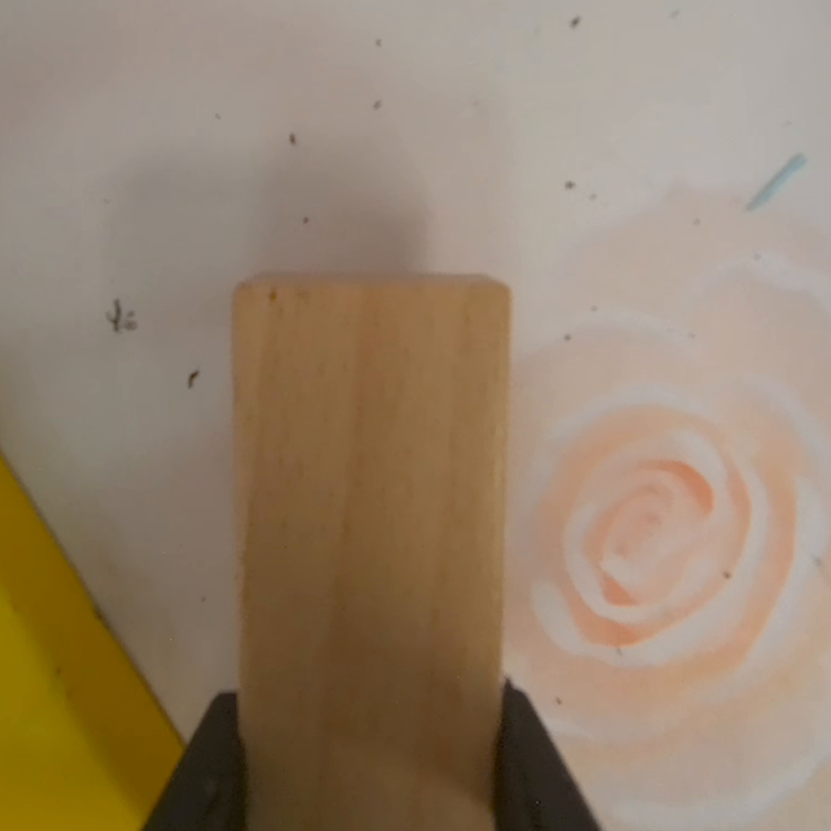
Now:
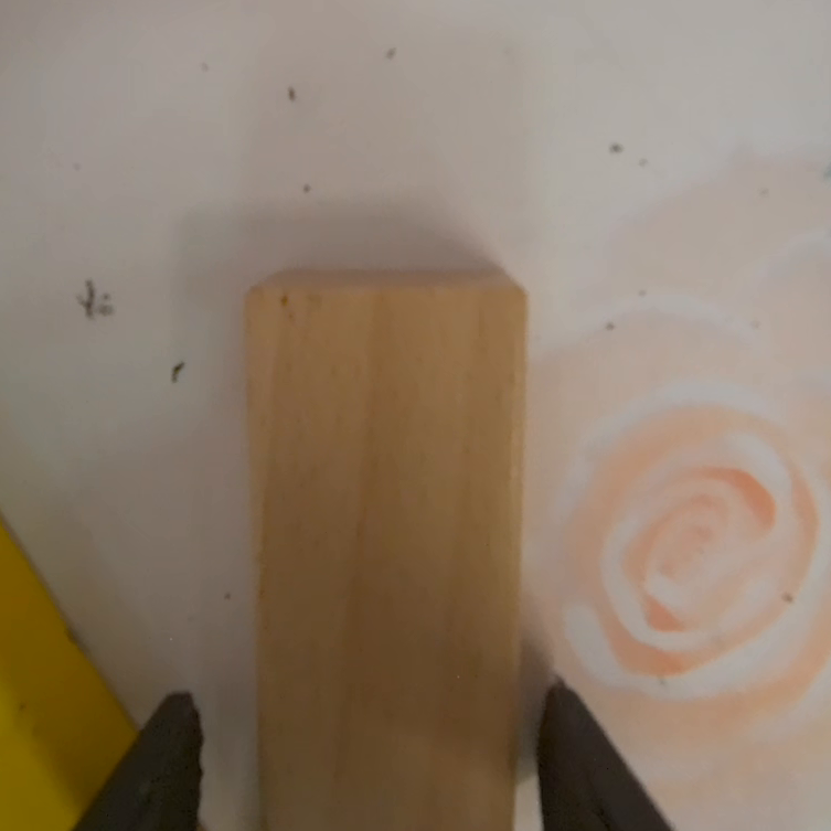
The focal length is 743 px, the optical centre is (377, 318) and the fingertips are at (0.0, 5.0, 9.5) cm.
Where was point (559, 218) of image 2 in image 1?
[522, 244]
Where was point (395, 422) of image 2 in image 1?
[382, 417]
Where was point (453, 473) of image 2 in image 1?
[438, 467]
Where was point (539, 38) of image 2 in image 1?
[503, 91]
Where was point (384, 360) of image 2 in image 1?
[372, 356]
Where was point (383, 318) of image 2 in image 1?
[371, 314]
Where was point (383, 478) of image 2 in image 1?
[369, 473]
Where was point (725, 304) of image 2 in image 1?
[666, 317]
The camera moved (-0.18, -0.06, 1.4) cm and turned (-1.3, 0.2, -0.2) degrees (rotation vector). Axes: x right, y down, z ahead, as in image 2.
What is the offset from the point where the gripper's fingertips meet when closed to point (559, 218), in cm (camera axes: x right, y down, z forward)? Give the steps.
Match in image 1: (522, 244)
Lens distortion: small
With the camera's turn undone = (522, 244) rotated by (1.3, -0.2, 0.2) degrees = (520, 227)
Disparity in x = 520 − 559 = -39 px
Pixels from centre = 520 − 377 = 143 px
Depth = (focal length × move right − pixels from centre × move ahead) ÷ disparity = (743 × (-0.18) − 143 × 1.4) ÷ (-39) = (-133.74 − 200.2) ÷ (-39) = -333.94 ÷ (-39) = 8.6 cm
Right of the camera = (x − centre x) × depth ÷ focal length = (559 − 377) × 8.6 ÷ 743 = 2.1 cm
Down from the camera = (y − centre y) × depth ÷ focal length = (218 − 318) × 8.6 ÷ 743 = -1.2 cm
From the fingertips = (right, down, depth) − fingertips = (2.1, -1.2, 8.6) − (0.0, 5.0, 9.5) = (2.1, -6.2, -0.9) cm
Is that point where the fingertips would close? no
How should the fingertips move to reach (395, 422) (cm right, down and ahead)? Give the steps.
Match in image 1: (382, 417)
Lens distortion: small
With the camera's turn undone = (382, 417) rotated by (1.3, -0.2, 0.2) degrees = (379, 400)
Disparity in y = 400 − 422 = -22 px
Pixels from centre = 400 − 318 = 82 px
Depth = (focal length × move down − pixels from centre × move ahead) ÷ disparity = (743 × (-0.06) − 82 × 1.4) ÷ (-22) = (-44.58 − 114.8) ÷ (-22) = -159.38 ÷ (-22) = 7.2 cm
Right of the camera = (x − centre x) × depth ÷ focal length = (395 − 377) × 7.2 ÷ 743 = 0.2 cm
Down from the camera = (y − centre y) × depth ÷ focal length = (422 − 318) × 7.2 ÷ 743 = 1.0 cm
From the fingertips = (right, down, depth) − fingertips = (0.2, 1.0, 7.2) − (0.0, 5.0, 9.5) = (0.2, -4.0, -2.3) cm
Is that point where the fingertips would close? no
